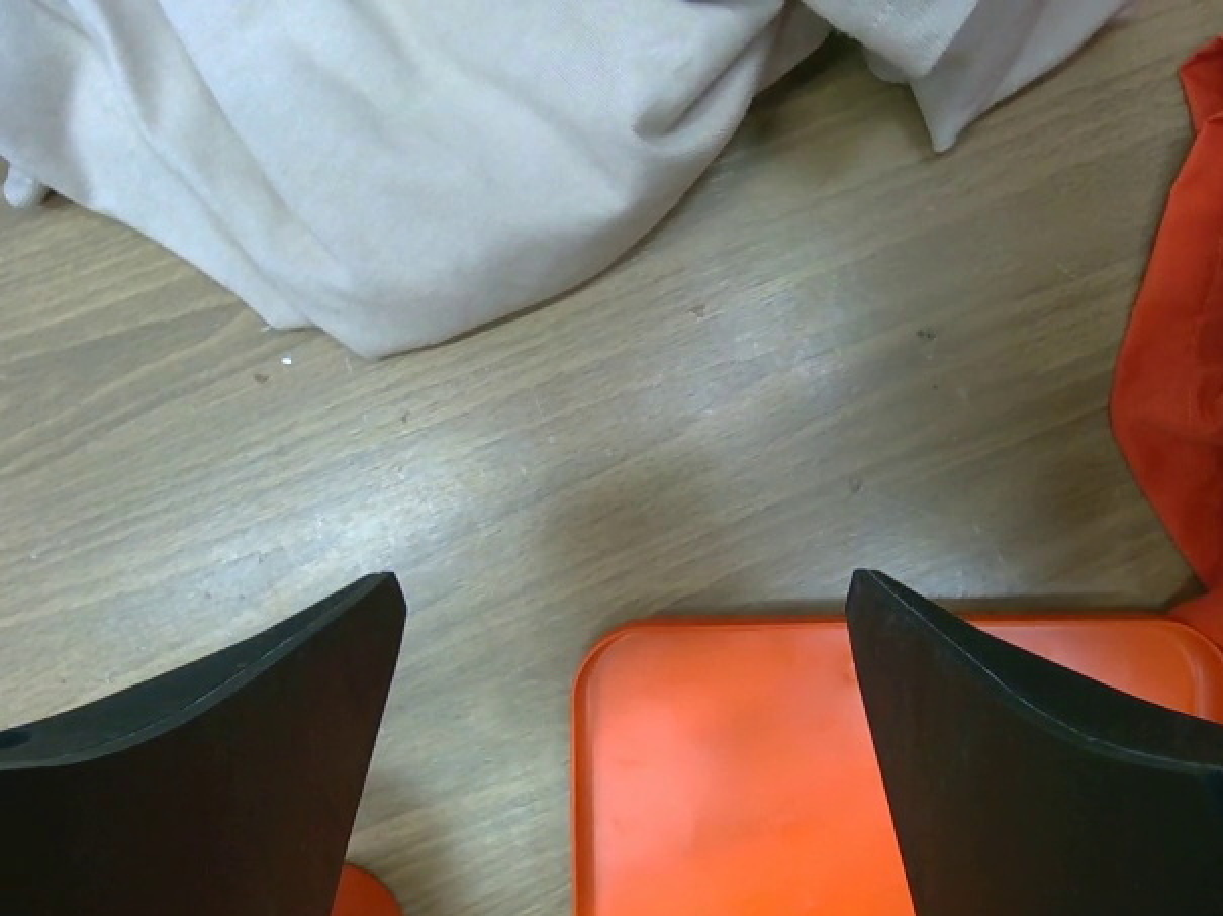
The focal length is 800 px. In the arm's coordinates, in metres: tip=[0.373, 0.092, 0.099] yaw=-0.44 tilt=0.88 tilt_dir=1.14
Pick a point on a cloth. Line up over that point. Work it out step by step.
Cloth: at (1205, 362)
Going straight down, the gripper lands at: (636, 558)
Error right in the picture ≈ 0.162 m
Error up in the picture ≈ 0.054 m
Picture right, in the arm's axes = (cos(yaw), sin(yaw)) = (cos(-0.44), sin(-0.44)) = (0.905, -0.426)
Picture up, in the arm's axes = (-sin(yaw), cos(yaw)) = (0.426, 0.905)
Move = error right × picture right + error up × picture up = 0.162 × (0.905, -0.426) + 0.054 × (0.426, 0.905) = (0.170, -0.020) m
Goal = tip + move = (0.373, 0.092) + (0.170, -0.020) = (0.543, 0.072) m
Distance to move = √(0.170² + (-0.020)²) = 0.171 m
Lined up already (within 0.02 m)? 0.171 ≥ 0.02, so no
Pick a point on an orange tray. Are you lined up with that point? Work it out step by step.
Orange tray: at (738, 850)
Going straight down, the gripper lands at: (636, 558)
Error right in the picture ≈ 0.029 m
Error up in the picture ≈ -0.088 m
Picture right, in the arm's axes = (cos(yaw), sin(yaw)) = (cos(-0.44), sin(-0.44)) = (0.905, -0.426)
Picture up, in the arm's axes = (-sin(yaw), cos(yaw)) = (0.426, 0.905)
Move = error right × picture right + error up × picture up = 0.029 × (0.905, -0.426) + (-0.088) × (0.426, 0.905) = (-0.011, -0.092) m
Goal = tip + move = (0.373, 0.092) + (-0.011, -0.092) = (0.362, 0.000) m
Distance to move = √((-0.011)² + (-0.092)²) = 0.093 m
Lined up (within 0.02 m)? 0.093 ≥ 0.02, so no
